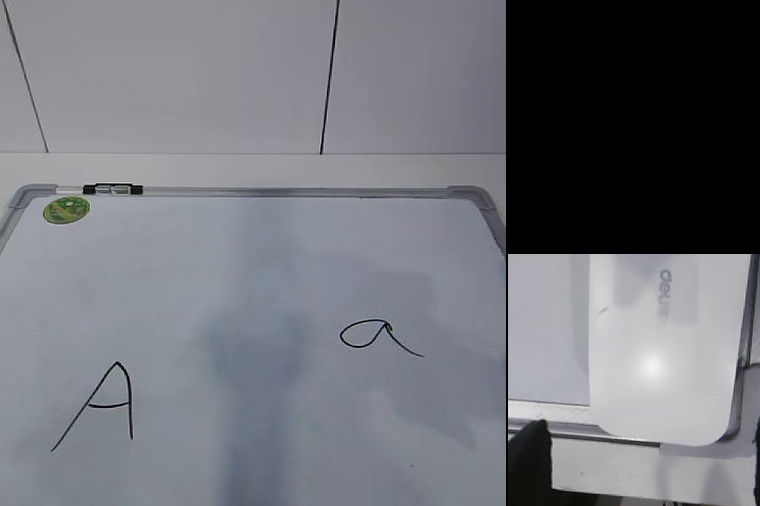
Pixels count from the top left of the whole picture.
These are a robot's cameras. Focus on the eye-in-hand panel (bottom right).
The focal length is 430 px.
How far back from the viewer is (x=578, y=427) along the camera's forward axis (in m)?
0.22

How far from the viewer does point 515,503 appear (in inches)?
3.81

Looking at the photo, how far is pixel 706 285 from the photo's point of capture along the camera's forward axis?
0.16 metres

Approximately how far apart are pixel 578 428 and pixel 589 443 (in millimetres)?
22

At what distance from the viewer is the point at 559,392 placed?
225mm

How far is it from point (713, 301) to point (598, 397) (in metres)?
0.06

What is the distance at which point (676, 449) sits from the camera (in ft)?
0.69

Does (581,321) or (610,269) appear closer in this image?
(610,269)

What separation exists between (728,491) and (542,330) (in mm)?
131

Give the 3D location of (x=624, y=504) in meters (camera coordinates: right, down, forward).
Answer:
(-0.005, 0.072, 0.256)

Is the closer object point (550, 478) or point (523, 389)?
point (550, 478)

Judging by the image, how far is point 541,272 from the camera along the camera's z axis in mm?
206

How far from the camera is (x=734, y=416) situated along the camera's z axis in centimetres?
20.4

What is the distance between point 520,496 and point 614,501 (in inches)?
6.46

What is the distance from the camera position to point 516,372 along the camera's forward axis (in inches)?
8.89

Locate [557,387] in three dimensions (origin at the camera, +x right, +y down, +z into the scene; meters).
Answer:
(-0.039, 0.004, 0.224)
